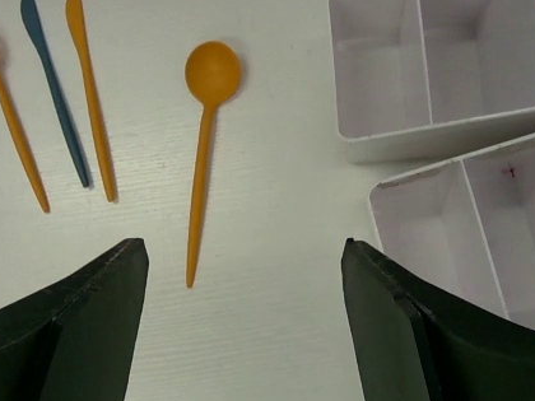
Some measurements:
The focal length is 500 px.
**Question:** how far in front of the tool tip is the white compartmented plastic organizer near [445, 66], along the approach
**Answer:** Approximately 19.6 centimeters

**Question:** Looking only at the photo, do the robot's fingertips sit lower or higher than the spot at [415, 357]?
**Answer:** Higher

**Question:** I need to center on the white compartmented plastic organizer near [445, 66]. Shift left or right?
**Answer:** Right

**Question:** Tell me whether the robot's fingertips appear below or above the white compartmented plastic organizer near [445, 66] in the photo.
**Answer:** Below

